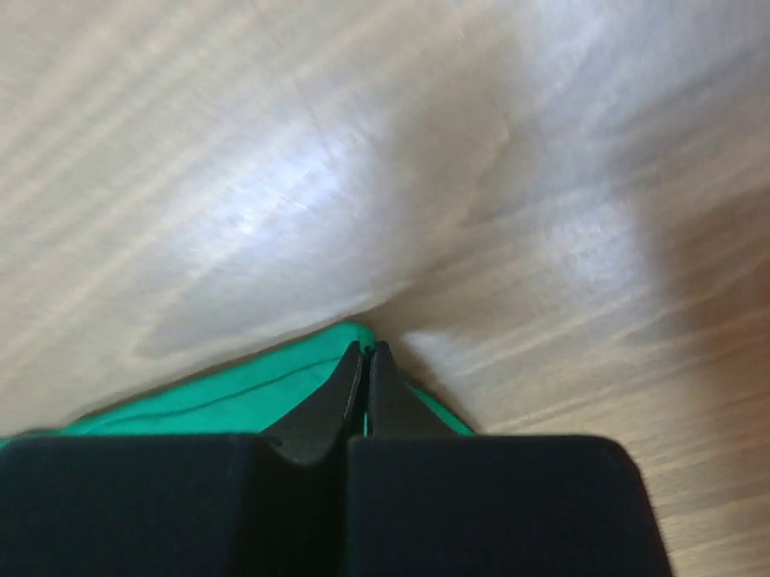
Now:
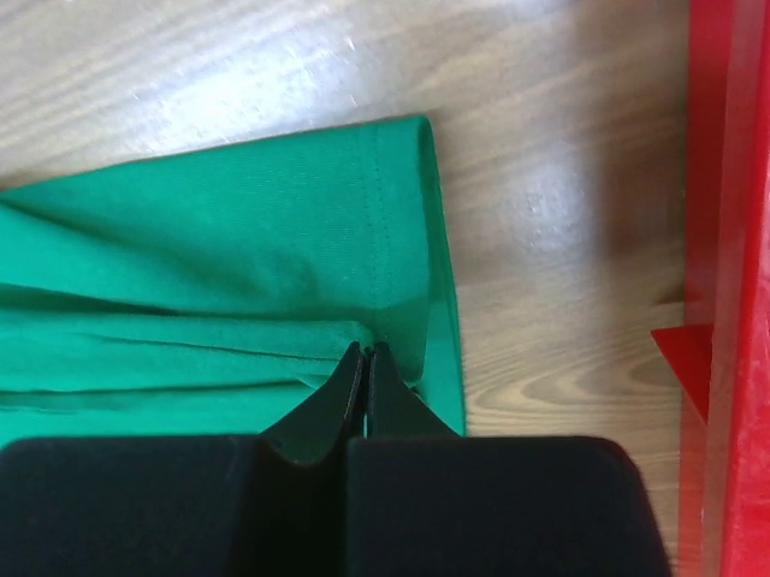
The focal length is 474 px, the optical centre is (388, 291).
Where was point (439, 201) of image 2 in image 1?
out of view
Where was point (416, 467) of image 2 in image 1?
on the gripper
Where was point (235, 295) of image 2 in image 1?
out of view
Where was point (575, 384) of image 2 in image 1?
out of view
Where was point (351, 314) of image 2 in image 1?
out of view
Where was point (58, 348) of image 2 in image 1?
out of view
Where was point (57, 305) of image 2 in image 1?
out of view
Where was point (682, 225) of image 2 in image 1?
out of view
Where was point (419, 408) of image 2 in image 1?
on the gripper
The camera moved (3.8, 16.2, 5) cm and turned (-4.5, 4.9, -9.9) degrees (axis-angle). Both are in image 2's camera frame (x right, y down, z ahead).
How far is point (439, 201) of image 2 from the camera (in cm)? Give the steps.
In image 1: out of view, so can't triangulate
Depth ≈ 15.9 cm
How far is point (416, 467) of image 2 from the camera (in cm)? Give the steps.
In image 1: it moves with the camera, so can't triangulate
Depth ≈ 3.3 cm
